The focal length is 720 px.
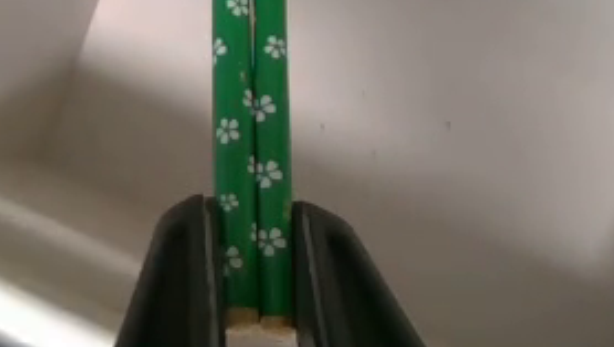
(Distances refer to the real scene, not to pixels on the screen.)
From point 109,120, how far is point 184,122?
42 millimetres

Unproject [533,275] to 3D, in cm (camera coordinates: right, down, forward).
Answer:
(11.3, 5.3, 38.5)

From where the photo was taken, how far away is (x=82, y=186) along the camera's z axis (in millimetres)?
379

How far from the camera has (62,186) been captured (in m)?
0.352

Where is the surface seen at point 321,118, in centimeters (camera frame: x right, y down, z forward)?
(0.6, -2.8, 38.7)

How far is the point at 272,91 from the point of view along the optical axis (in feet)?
0.465

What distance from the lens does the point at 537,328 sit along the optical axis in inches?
15.21

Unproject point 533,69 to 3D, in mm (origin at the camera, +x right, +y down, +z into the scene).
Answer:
(108, -49, 378)

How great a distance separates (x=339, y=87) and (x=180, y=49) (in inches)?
3.42

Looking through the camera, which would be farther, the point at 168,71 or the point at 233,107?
the point at 168,71

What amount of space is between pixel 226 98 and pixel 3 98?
222 mm

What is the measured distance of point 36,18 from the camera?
325mm

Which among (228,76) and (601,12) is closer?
(228,76)

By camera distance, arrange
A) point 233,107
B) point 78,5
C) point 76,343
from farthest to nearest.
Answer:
1. point 78,5
2. point 76,343
3. point 233,107

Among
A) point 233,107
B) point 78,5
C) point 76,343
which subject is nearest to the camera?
point 233,107

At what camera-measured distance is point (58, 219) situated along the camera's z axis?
274mm

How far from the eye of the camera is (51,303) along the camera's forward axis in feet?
0.753

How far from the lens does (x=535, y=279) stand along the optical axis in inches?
15.15

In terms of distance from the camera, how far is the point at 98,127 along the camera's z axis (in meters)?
0.392

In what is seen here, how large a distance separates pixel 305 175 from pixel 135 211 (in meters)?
0.092

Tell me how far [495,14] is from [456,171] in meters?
0.078

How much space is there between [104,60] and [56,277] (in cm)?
17.9
